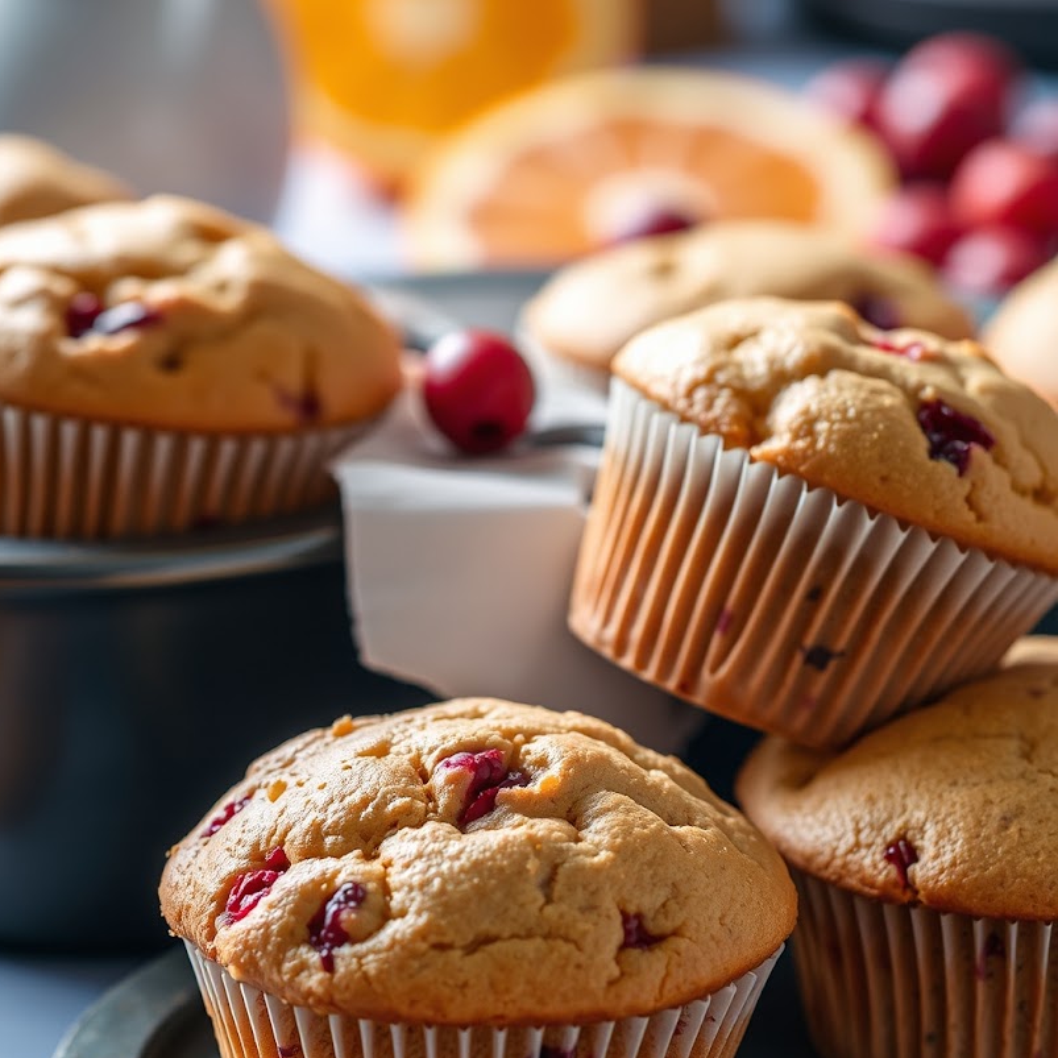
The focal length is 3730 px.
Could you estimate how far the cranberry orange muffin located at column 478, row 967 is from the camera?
40.9 cm
